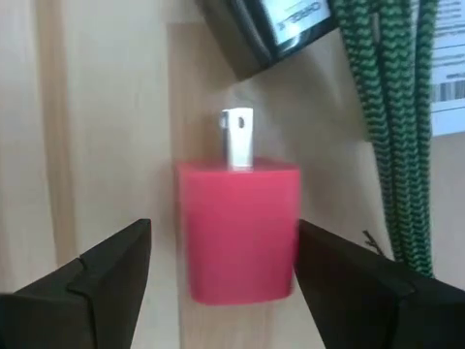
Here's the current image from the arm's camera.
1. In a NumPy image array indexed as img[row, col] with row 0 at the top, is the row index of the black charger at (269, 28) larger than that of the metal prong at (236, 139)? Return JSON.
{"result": "no"}
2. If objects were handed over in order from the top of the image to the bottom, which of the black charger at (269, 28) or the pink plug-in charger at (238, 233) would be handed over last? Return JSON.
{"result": "the pink plug-in charger"}
